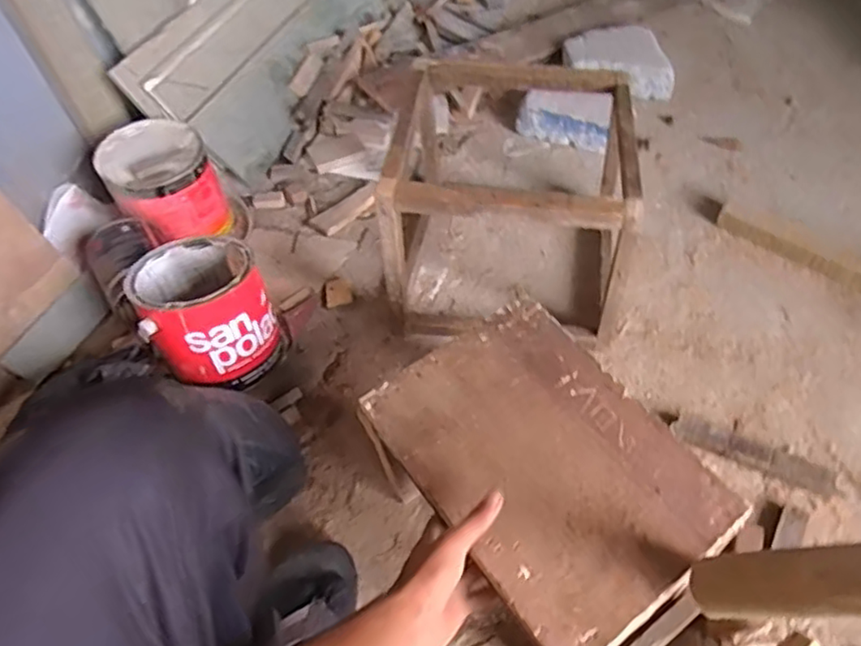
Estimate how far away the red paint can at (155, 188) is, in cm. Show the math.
Opposite edges: (136, 120), (195, 237)
Real span ~ 20.9 cm
Span in pixels = sqrt((195 - 136)**2 + (237 - 120)**2) = 131 px
Focal length ~ 630 px
Depth = focal length * real span / span in pixels = 630 * 20.9 / 131 = 100.5 cm
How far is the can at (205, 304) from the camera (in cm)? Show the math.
Opposite edges: (175, 240), (242, 390)
Real span ~ 21.7 cm
Span in pixels = sqrt((242 - 175)**2 + (390 - 240)**2) = 164 px
Depth = focal length * real span / span in pixels = 630 * 21.7 / 164 = 83.4 cm
